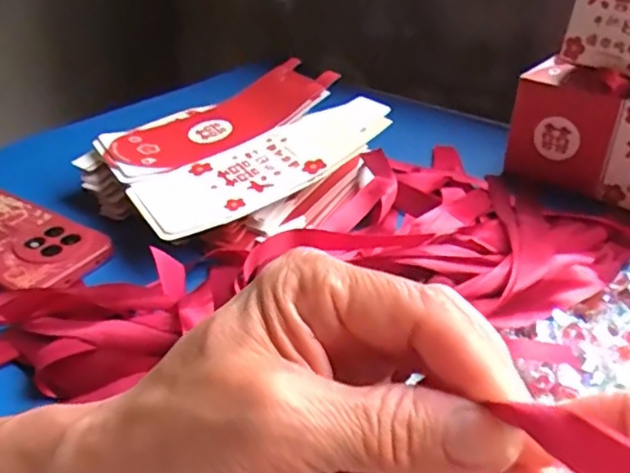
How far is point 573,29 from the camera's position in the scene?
47.6 cm

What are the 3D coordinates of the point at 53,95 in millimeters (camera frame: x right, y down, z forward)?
(-449, -241, 1009)

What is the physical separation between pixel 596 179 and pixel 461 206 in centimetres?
13.0

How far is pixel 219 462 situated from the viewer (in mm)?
135

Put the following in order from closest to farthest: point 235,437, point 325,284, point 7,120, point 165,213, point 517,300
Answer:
point 235,437, point 325,284, point 517,300, point 165,213, point 7,120

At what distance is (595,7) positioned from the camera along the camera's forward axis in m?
0.459

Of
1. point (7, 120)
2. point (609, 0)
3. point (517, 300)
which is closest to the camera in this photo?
point (517, 300)

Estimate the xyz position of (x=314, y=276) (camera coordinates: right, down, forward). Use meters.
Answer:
(0.000, 0.010, 0.156)

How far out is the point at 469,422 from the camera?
0.134m

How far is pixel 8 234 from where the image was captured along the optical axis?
406 millimetres

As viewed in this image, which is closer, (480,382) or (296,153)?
(480,382)

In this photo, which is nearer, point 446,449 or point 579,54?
point 446,449

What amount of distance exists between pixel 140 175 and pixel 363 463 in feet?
1.128

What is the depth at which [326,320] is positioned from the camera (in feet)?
0.501

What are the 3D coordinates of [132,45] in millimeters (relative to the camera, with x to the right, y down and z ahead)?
(-335, -351, 1086)

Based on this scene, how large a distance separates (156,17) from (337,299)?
1093 millimetres

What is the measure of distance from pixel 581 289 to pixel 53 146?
456mm

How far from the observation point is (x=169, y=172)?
43.8 cm

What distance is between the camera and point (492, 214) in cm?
44.4

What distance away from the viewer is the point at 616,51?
1.483ft

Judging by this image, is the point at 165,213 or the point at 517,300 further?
the point at 165,213

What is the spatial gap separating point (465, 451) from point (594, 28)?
0.425 meters

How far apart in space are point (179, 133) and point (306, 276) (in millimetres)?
365
